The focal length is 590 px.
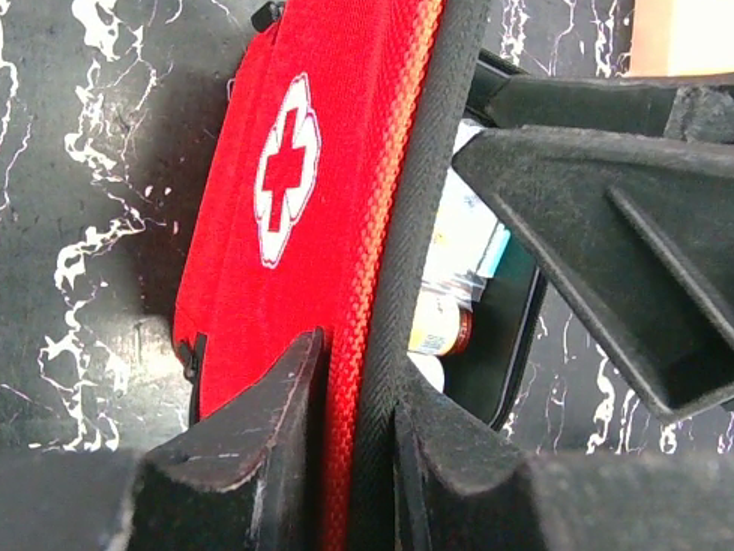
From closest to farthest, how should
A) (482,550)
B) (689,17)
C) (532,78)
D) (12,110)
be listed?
1. (482,550)
2. (532,78)
3. (12,110)
4. (689,17)

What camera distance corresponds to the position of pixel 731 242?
128 mm

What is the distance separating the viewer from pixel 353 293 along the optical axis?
98 mm

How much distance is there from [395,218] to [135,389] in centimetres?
33.6

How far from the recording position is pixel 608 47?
0.521 meters

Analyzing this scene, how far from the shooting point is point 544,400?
543 mm

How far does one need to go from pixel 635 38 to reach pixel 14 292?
53.9 centimetres

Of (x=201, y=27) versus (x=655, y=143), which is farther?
(x=201, y=27)

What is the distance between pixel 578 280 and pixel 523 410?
16.49 inches

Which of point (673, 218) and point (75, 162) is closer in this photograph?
point (673, 218)

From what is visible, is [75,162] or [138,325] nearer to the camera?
[75,162]

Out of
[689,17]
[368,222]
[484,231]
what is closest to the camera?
[368,222]

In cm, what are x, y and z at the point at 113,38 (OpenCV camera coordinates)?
(-15.3, -14.3, 34.9)

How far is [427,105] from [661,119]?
4.57 inches

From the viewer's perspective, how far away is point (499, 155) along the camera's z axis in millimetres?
136

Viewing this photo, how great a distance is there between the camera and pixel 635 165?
0.129 m

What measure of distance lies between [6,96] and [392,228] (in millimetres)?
328

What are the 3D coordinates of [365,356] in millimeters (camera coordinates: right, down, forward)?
(0, 13, 97)

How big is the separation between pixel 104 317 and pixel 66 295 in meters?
0.026

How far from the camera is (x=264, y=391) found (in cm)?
10.2

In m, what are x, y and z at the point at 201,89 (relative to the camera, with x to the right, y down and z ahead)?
(-0.107, -0.120, 0.376)

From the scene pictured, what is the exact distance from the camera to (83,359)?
0.365m

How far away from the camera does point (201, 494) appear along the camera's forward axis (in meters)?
0.044
